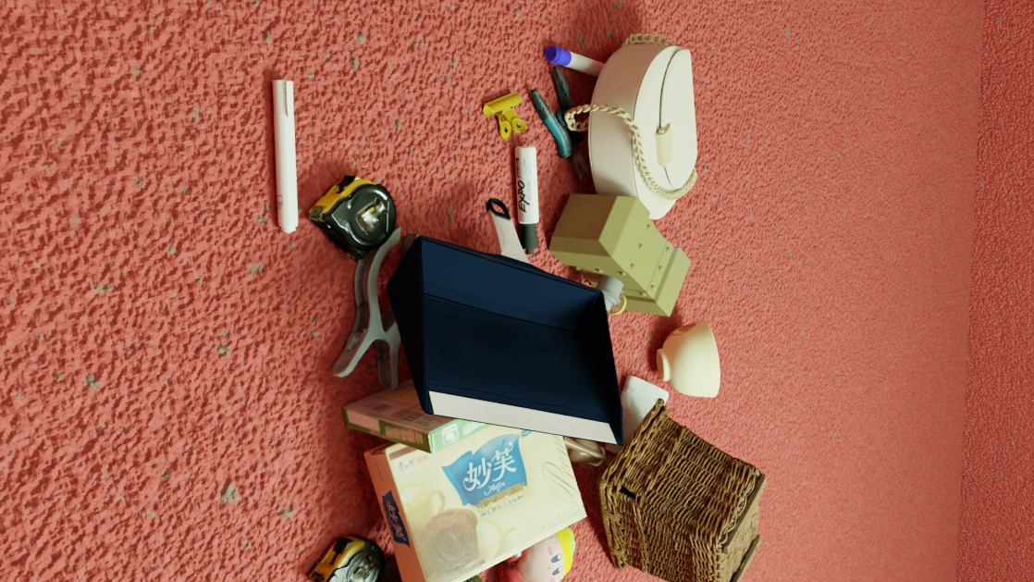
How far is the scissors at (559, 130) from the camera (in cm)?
104.0
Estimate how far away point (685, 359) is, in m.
1.230
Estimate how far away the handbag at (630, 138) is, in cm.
109.6
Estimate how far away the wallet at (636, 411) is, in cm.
123.2
